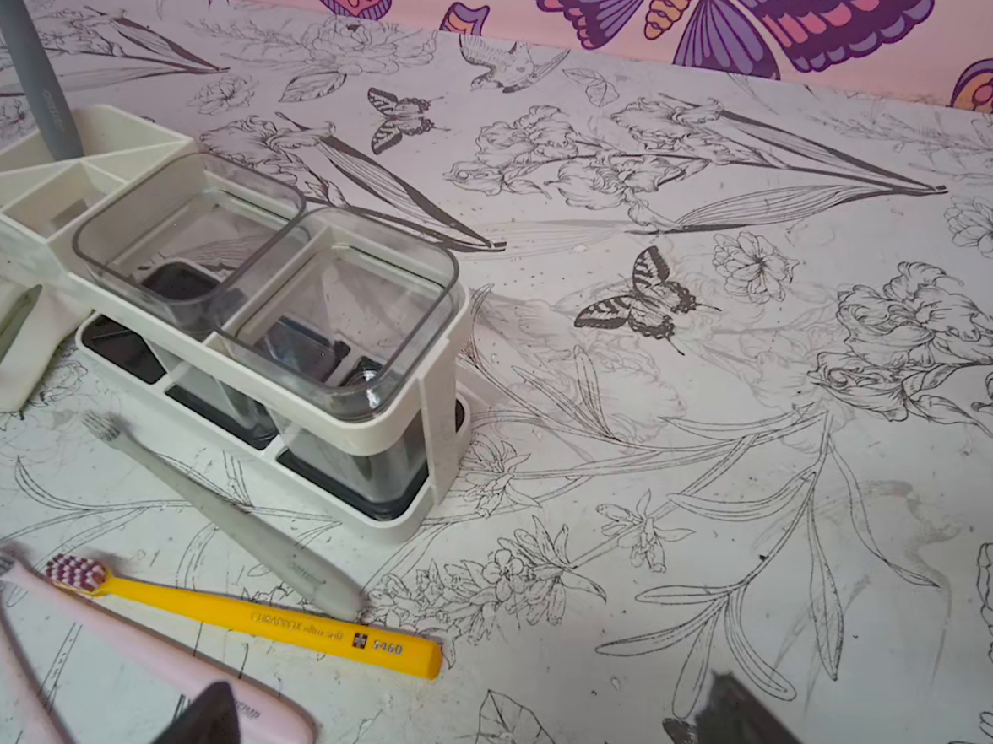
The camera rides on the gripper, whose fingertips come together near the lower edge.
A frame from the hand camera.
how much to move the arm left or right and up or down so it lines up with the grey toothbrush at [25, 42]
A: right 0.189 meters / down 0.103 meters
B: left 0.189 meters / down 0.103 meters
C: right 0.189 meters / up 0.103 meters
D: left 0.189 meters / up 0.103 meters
D
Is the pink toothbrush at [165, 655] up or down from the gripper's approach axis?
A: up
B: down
B
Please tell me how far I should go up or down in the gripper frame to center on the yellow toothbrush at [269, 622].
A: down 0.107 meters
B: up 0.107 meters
A
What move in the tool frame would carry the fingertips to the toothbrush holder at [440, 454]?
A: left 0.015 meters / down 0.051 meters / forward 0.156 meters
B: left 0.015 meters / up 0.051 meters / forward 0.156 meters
A
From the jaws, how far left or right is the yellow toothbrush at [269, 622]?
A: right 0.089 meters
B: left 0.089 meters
B
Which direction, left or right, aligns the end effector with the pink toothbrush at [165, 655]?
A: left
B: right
A
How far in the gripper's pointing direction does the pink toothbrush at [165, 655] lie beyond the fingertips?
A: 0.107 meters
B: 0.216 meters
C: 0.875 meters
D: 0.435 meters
A
